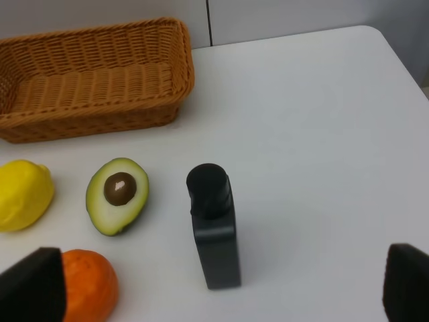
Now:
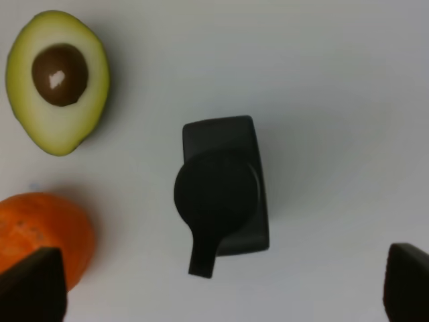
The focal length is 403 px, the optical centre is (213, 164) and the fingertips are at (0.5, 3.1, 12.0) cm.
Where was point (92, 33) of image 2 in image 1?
[142, 170]
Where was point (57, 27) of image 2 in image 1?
[124, 164]
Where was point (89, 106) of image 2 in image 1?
[132, 207]
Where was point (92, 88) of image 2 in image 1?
[136, 197]
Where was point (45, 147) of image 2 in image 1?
[99, 230]
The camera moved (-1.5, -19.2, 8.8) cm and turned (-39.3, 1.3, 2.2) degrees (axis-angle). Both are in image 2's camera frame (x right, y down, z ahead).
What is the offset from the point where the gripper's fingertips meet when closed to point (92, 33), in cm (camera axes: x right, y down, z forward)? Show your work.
Same point in image 1: (142, 170)
Lens distortion: small
Corrected for the turn = (142, 170) rotated by (39.3, -1.3, -2.2) degrees = (105, -152)
Shift in y = -152 − 33 = -185 px
Pixels from centre = -152 − 164 = -316 px
Depth = (focal length × move down − pixels from centre × move ahead) / shift = (403 × (-19.2) − (-316) × 8.8) / (-185) = (-7737.6 − (-2780.8)) / (-185) = -4956.8 / (-185) = 26.8 cm
Right of the camera = (x − centre x) × depth / focal length = (92 − 213) × 26.8 / 403 = -8.0 cm
Down from the camera = (y − centre y) × depth / focal length = (33 − 164) × 26.8 / 403 = -8.7 cm
Offset = (right, down, depth) − fingertips = (-8.0, -8.7, 26.8) − (0.5, 3.1, 12.0) = (-8.5, -11.8, 14.8) cm
Between the fingers? no
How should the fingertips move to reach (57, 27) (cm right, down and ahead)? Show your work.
Same point in image 1: (124, 164)
Lens distortion: small
Corrected for the turn = (124, 164) rotated by (39.3, -1.3, -2.2) degrees = (80, -161)
Shift in y = -161 − 27 = -188 px
Pixels from centre = -161 − 164 = -325 px
Depth = (focal length × move down − pixels from centre × move ahead) / shift = (403 × (-19.2) − (-325) × 8.8) / (-188) = (-7737.6 − (-2860)) / (-188) = -4877.6 / (-188) = 25.9 cm
Right of the camera ≈ -9.9 cm
Down from the camera ≈ -8.7 cm
Offset = (right, down, depth) − fingertips = (-9.9, -8.7, 25.9) − (0.5, 3.1, 12.0) = (-10.4, -11.8, 13.9) cm
Between the fingers? no
